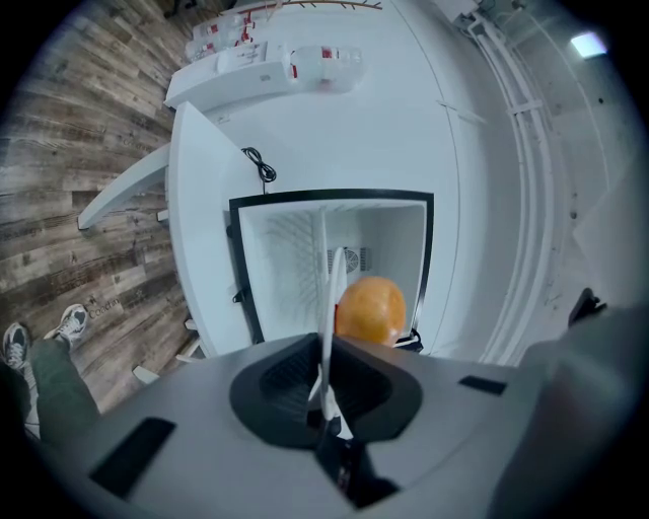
Find the depth of pixel column 421, row 243. (Unit: centimetres) Round it. Return JSON.
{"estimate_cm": 33}
Say the depth of the food near column 369, row 311. (Unit: centimetres) Round it. Return JSON.
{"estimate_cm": 12}
Hey, which is nearer the camera, pixel column 376, row 235 or pixel column 247, row 287? Return JSON.
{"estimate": "pixel column 247, row 287"}
How far is pixel column 317, row 230 from where the picture was taken, in centimetres? Round it. Return JSON.
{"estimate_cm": 51}
Given pixel column 415, row 179 and pixel column 385, row 210, return the one closer to the camera. Return JSON.
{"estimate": "pixel column 385, row 210"}
